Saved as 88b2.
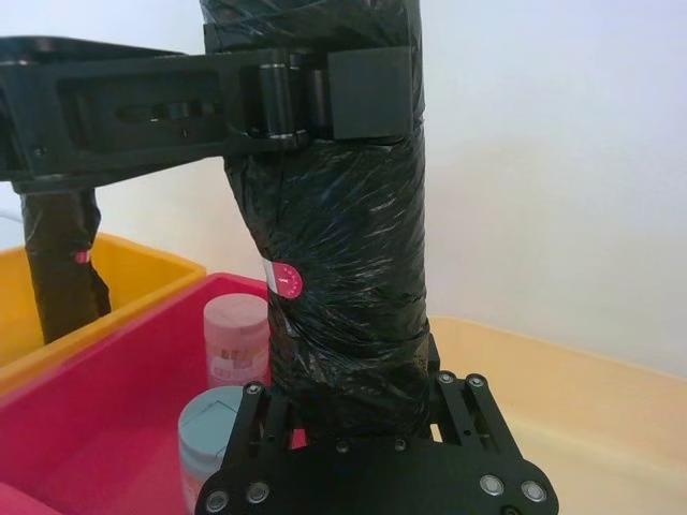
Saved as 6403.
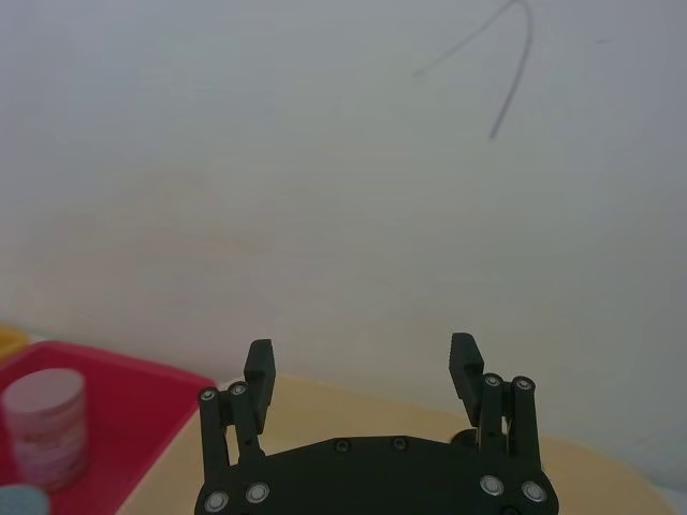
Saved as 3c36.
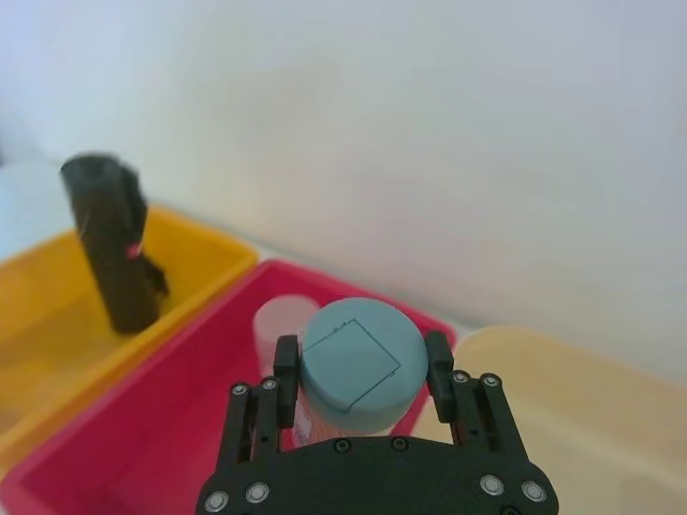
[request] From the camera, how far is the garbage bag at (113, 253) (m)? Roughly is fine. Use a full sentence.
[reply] The camera sees the garbage bag at (113, 253) at a depth of 0.34 meters.
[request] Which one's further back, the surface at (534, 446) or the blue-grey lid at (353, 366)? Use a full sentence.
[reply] Given the surface at (534, 446) and the blue-grey lid at (353, 366), the farther one from the lens is the surface at (534, 446).
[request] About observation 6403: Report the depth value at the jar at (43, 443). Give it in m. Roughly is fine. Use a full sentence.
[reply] In camera coordinates, the jar at (43, 443) has a depth of 0.30 meters.
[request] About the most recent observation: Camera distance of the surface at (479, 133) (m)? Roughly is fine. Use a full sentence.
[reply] The depth of the surface at (479, 133) is 0.34 meters.
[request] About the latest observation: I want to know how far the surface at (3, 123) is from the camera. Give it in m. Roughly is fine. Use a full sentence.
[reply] The distance from the camera to the surface at (3, 123) is 0.68 meters.
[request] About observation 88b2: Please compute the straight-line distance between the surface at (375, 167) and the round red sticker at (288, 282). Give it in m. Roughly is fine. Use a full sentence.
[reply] The vector from the surface at (375, 167) to the round red sticker at (288, 282) has a length of 0.04 meters.
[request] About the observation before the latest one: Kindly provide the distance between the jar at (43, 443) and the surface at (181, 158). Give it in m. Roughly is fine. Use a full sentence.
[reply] From the jar at (43, 443) to the surface at (181, 158) it is 0.26 meters.
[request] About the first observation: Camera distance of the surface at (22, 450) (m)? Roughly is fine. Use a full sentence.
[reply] Measured from the camera, the surface at (22, 450) is 0.24 meters away.
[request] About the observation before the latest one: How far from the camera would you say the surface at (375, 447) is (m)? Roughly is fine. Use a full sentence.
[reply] The z-distance from the camera to the surface at (375, 447) is 0.11 meters.
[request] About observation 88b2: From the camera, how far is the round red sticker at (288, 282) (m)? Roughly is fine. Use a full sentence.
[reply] The round red sticker at (288, 282) lies at roughly 0.11 meters from the camera.
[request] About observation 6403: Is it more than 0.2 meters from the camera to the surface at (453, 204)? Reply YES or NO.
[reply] YES
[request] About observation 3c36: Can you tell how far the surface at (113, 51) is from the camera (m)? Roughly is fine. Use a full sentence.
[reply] The distance between the camera and the surface at (113, 51) comes out to 0.48 meters.
